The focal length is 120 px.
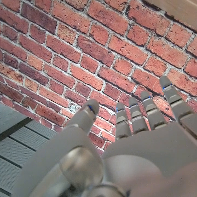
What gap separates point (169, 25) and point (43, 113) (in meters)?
0.829

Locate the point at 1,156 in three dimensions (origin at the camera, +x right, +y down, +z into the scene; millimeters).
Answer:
(-936, 534, 1406)

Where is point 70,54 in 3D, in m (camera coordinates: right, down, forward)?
(-0.130, -0.199, 0.642)

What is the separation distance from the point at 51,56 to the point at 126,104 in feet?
1.467

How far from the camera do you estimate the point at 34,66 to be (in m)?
0.750

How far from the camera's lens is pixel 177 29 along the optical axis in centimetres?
43.8

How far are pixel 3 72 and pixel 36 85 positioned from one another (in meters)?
0.220

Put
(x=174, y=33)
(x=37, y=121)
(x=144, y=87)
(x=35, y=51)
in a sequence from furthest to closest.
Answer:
(x=37, y=121)
(x=35, y=51)
(x=144, y=87)
(x=174, y=33)

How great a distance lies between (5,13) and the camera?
0.691 m

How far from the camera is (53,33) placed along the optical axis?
0.636 m

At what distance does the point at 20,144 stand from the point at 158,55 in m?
1.679

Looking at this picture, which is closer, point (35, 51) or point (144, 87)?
point (144, 87)

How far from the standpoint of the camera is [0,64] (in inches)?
32.73

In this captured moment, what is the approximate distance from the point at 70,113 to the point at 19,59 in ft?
1.254

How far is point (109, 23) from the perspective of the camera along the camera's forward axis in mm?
525

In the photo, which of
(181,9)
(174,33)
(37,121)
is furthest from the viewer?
(37,121)

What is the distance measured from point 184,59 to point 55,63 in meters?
0.627

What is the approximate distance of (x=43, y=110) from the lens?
859mm

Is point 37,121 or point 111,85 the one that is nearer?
point 111,85

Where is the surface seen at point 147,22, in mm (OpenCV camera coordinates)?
(199, -284, 468)

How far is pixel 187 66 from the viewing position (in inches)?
18.26

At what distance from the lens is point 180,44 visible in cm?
44.9

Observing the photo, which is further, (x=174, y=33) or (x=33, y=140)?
(x=33, y=140)
